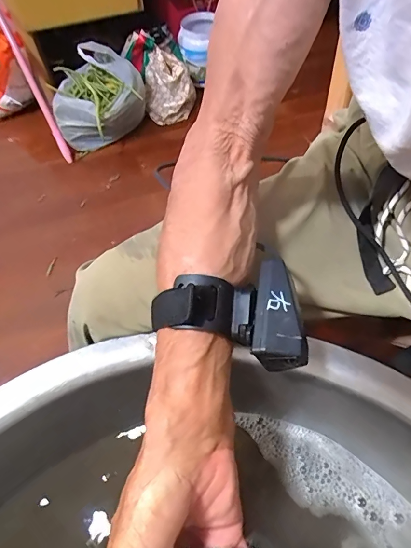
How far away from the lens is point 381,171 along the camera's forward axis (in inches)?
14.48

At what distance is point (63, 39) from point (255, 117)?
1126mm

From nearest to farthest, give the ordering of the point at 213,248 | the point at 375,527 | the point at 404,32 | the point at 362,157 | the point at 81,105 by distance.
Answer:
the point at 404,32
the point at 213,248
the point at 375,527
the point at 362,157
the point at 81,105

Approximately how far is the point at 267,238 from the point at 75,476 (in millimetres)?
246

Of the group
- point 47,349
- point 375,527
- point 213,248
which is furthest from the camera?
point 47,349

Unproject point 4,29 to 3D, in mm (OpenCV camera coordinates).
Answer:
(-478, -583, 919)

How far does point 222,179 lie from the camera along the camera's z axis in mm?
268

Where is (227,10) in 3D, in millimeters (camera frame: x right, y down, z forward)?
(13, -158, 231)

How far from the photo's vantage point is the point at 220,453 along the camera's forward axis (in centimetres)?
22.2

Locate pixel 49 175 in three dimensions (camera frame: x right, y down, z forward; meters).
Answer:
(-0.411, -0.259, 1.020)

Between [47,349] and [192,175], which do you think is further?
[47,349]

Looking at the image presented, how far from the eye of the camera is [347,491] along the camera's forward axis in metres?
0.29

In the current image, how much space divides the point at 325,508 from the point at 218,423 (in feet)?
0.45

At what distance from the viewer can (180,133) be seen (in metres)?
1.13

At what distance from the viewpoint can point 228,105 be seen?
255 mm

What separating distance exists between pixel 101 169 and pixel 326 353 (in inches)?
35.26

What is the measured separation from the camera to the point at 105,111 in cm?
93.5

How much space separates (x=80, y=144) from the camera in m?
1.02

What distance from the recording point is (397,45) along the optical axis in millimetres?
195

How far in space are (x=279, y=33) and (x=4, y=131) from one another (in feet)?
3.78

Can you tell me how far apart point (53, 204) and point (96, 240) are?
16.9 cm

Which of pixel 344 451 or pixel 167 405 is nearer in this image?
pixel 167 405

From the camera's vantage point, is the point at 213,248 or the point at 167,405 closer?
the point at 167,405
